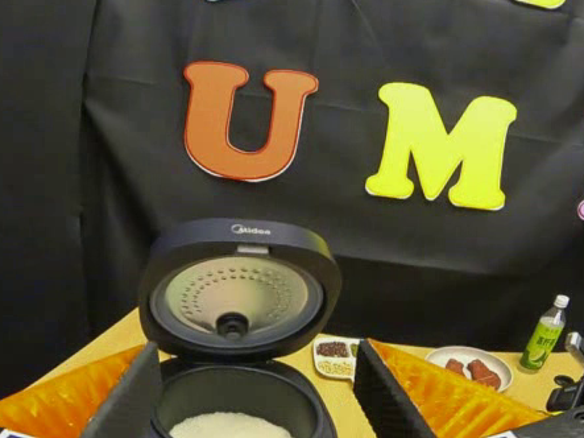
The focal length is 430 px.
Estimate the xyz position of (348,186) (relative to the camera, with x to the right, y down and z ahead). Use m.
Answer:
(0.130, -0.082, 0.952)

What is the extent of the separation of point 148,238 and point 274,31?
2.136 feet

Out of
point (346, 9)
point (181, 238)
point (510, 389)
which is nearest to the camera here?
point (181, 238)

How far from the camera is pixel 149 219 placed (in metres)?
0.998

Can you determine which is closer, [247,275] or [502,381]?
[247,275]

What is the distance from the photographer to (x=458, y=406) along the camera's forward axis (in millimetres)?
100

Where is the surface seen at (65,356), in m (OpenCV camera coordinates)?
(-0.615, 0.453, 0.991)

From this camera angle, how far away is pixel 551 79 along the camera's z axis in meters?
0.833

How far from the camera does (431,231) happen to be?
0.945 metres

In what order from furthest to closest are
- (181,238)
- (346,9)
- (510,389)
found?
(346,9), (510,389), (181,238)

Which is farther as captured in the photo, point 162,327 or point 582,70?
point 582,70

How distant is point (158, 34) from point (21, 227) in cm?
61.4

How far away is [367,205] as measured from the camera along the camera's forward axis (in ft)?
3.132

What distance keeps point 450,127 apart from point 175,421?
2.780 feet

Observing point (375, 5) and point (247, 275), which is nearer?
point (247, 275)

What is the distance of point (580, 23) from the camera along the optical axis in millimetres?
777

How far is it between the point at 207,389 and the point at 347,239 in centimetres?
55.6

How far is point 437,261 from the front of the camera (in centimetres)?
95.2

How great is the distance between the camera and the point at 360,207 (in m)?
0.957

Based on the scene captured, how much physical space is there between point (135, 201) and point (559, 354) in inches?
43.96

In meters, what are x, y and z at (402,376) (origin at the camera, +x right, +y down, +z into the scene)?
(0.035, 0.058, 0.123)

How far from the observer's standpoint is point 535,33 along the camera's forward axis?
0.804m

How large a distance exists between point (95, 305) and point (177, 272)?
0.834 meters
